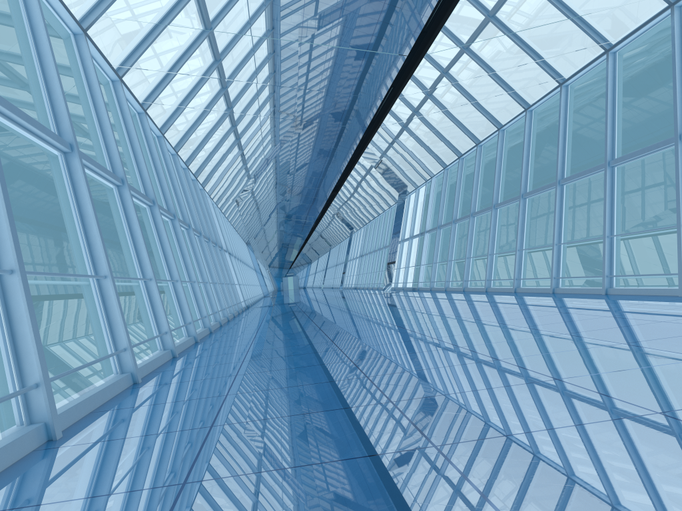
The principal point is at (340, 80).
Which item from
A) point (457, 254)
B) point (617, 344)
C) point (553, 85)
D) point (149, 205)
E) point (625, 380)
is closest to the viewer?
point (625, 380)

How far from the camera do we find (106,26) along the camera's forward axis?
7975 millimetres

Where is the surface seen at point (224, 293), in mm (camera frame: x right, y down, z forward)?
(-3389, 6222, 16445)

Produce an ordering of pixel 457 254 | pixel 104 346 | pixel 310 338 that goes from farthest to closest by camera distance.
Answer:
1. pixel 457 254
2. pixel 104 346
3. pixel 310 338

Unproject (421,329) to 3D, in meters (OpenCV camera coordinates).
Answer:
(1.02, 3.14, 7.07)

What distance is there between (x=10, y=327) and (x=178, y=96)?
7560 mm

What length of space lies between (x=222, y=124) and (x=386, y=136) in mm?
3665

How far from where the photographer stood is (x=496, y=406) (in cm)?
287

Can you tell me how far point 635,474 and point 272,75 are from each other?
780cm

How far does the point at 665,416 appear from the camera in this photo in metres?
2.40

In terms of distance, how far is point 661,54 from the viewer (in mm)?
44055

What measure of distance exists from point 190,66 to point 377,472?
7.72m

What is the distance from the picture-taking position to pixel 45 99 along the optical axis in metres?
52.4

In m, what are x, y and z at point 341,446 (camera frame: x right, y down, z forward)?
(0.00, 1.60, 2.46)

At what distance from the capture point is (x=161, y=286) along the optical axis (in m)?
17.1

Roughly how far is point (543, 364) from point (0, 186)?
3783mm

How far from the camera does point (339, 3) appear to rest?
6.69 meters

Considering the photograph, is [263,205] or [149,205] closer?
[149,205]

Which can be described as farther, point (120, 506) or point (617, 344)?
point (617, 344)

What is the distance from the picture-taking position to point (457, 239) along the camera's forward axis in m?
34.6

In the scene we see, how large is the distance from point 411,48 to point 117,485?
20.0 ft

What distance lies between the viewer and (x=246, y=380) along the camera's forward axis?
4532mm
